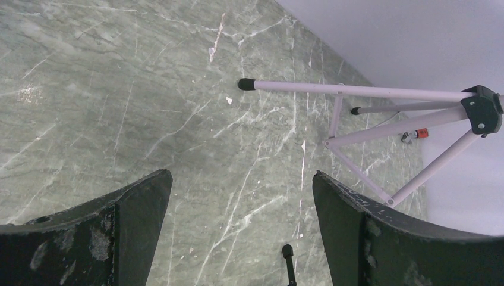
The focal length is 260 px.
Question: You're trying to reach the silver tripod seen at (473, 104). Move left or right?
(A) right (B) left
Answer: (A) right

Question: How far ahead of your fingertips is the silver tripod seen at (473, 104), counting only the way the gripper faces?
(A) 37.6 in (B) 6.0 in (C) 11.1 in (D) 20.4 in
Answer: (B) 6.0 in

